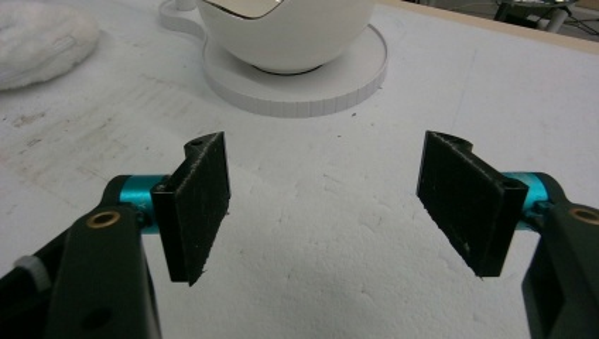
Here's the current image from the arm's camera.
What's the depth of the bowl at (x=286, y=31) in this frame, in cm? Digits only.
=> 19.2
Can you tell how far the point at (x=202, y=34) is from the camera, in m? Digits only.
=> 0.308
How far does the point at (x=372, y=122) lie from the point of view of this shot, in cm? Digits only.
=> 23.4
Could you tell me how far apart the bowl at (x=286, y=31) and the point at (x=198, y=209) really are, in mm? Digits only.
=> 146
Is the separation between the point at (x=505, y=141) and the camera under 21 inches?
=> Yes.
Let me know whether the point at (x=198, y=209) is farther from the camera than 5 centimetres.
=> Yes.
